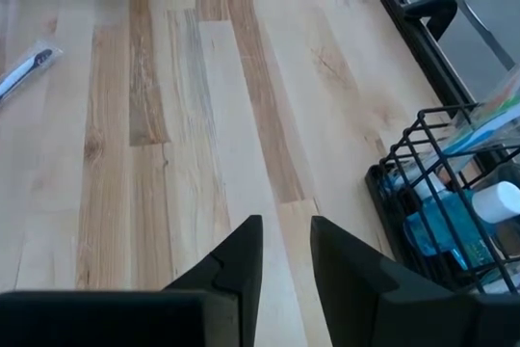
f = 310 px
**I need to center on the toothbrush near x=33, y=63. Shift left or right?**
Left

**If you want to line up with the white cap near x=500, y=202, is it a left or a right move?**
Right

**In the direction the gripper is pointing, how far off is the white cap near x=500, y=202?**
Approximately 8.3 cm

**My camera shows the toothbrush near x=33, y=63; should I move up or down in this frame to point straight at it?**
Up

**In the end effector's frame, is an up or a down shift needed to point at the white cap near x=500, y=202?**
Down

